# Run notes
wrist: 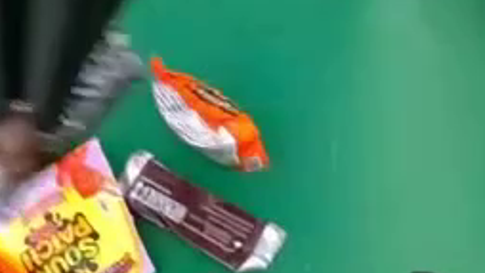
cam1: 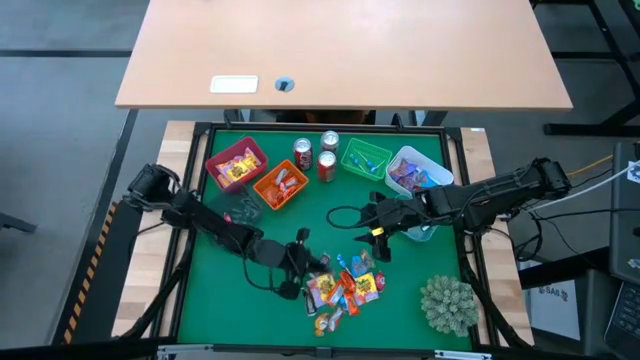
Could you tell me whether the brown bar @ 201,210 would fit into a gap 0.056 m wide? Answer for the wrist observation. Yes.
